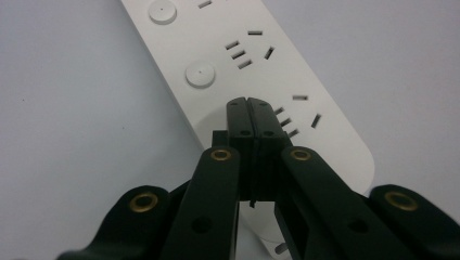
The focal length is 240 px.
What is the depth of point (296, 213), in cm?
6.9
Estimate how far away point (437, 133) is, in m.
0.147
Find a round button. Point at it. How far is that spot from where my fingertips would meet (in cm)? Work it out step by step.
Where the fingertips would meet: pixel (251, 134), depth ≈ 11.2 cm
Round button: pixel (157, 14), depth ≈ 12.6 cm
Forward = object depth − fingertip depth = 12.6 − 11.2 = 1.4 cm
Right of the fingertips ≈ -4.9 cm
Down from the fingertips ≈ -6.4 cm
Distance = √(forward² + right² + down²) = √(1.4² + (-4.9)² + (-6.4)²) = 8.2 cm
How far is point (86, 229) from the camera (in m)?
0.127
